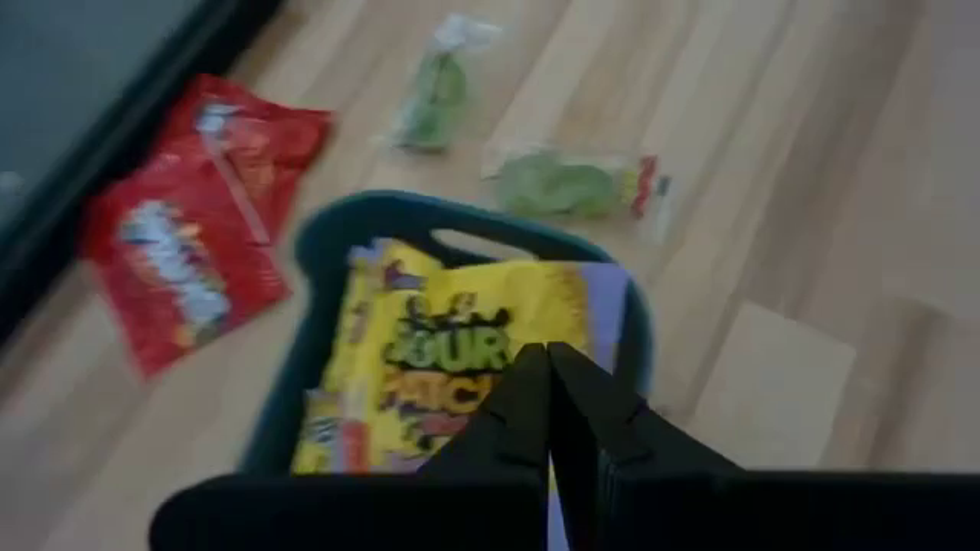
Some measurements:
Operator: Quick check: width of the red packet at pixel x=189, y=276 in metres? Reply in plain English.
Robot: Edge to edge, the red packet at pixel x=189, y=276 spans 0.065 m.
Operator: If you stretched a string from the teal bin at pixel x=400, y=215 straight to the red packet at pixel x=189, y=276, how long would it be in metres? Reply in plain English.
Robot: The straight-line distance between the teal bin at pixel x=400, y=215 and the red packet at pixel x=189, y=276 is 0.109 m.
